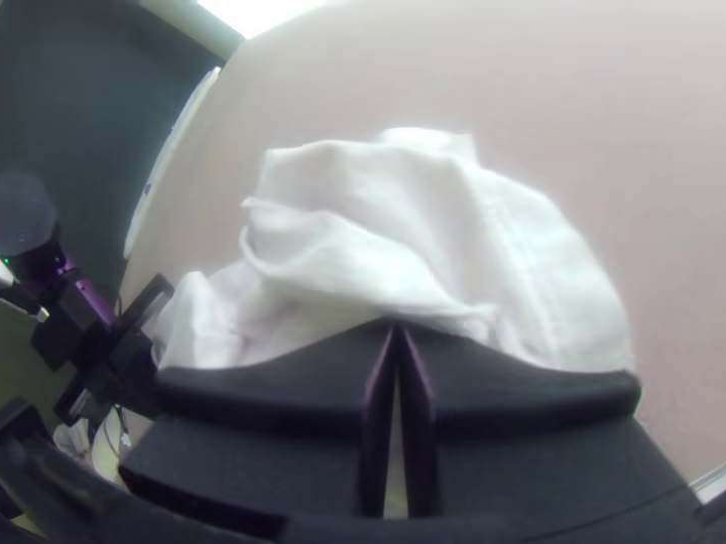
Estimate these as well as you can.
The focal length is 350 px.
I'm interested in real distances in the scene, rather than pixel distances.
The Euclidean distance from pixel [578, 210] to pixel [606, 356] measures 5.6 cm.
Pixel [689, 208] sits 7.8 cm from the camera.
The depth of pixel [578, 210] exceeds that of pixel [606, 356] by 2.6 cm.
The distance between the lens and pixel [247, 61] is 51.6 cm.
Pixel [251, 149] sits 33.2 cm from the camera.
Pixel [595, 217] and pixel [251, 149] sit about 32.3 cm from each other.
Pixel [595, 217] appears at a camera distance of 10.4 cm.
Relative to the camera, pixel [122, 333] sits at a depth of 21.4 cm.
